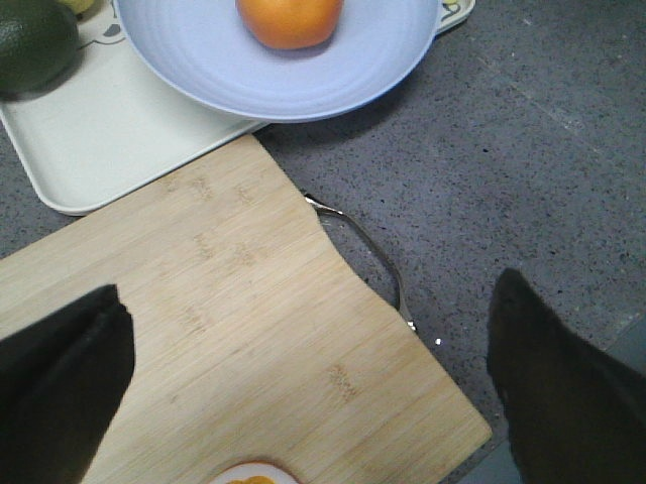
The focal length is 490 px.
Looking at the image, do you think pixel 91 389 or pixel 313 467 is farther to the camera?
pixel 313 467

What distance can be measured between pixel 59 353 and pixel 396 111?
33.1 centimetres

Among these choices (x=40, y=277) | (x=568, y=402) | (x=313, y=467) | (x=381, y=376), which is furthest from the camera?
(x=40, y=277)

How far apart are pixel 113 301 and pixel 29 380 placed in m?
0.025

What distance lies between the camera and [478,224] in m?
0.322

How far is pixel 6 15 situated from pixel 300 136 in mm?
217

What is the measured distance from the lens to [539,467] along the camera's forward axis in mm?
83

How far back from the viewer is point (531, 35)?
1.356ft

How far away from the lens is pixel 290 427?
0.249 meters

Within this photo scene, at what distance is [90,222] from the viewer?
0.310 m

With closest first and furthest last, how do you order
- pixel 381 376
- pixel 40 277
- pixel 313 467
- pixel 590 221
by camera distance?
1. pixel 313 467
2. pixel 381 376
3. pixel 40 277
4. pixel 590 221

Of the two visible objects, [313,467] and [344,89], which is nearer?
[313,467]

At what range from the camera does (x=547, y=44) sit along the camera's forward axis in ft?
1.335

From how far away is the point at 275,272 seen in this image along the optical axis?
0.957 ft

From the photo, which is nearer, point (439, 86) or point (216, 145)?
point (216, 145)

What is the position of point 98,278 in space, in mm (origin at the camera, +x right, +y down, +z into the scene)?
(-132, 35, 291)

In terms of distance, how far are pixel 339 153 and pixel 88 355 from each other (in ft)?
0.947

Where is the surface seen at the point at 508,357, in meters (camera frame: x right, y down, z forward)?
(0.035, 0.026, 0.094)

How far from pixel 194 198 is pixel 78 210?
7.2 cm

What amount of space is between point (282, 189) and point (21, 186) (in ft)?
0.596

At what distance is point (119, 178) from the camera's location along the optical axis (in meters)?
0.343

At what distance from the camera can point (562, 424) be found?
7.7 cm

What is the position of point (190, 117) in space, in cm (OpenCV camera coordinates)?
(-10.0, -7.6, 37.0)
